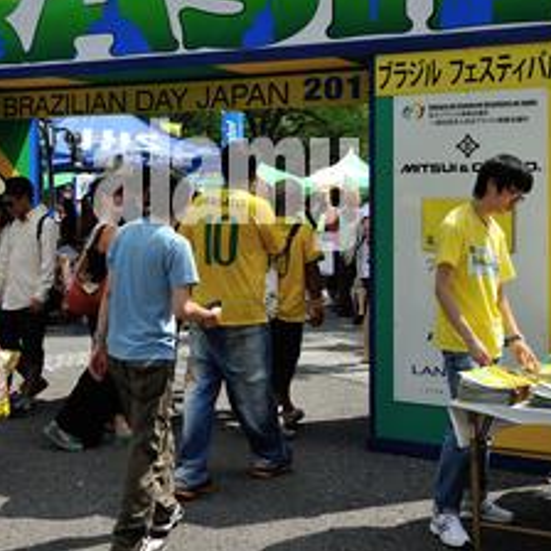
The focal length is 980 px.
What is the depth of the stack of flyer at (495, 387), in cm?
433.6
